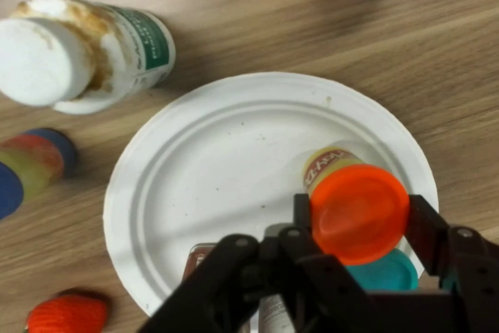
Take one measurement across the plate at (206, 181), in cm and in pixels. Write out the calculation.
Actual size ≈ 19.1 cm
Edge pixels: (104, 227), (396, 119)
Apparent size = √((396 − 104)² + (227 − 119)²) = 311 px
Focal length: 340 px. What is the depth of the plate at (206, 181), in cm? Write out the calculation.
Distance = focal length × actual size ÷ apparent size = 340 × 19.1 ÷ 311 = 20.9 cm
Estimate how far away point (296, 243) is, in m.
0.118
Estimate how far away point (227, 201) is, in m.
0.234
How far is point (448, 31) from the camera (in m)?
0.202
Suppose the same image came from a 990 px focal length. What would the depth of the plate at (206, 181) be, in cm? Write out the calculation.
Distance = focal length × actual size ÷ apparent size = 990 × 19.1 ÷ 311 = 60.8 cm
